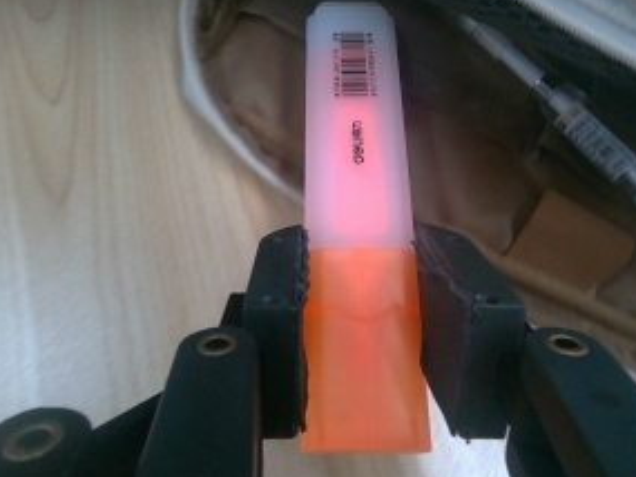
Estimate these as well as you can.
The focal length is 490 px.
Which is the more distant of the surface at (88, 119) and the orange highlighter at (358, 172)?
the surface at (88, 119)
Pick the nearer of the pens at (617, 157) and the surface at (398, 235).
the surface at (398, 235)
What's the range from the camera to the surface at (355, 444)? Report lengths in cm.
7.7 cm
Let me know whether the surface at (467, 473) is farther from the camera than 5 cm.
yes
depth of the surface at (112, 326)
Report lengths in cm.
13.4 cm
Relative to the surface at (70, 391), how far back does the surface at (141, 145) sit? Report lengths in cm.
3.0 cm
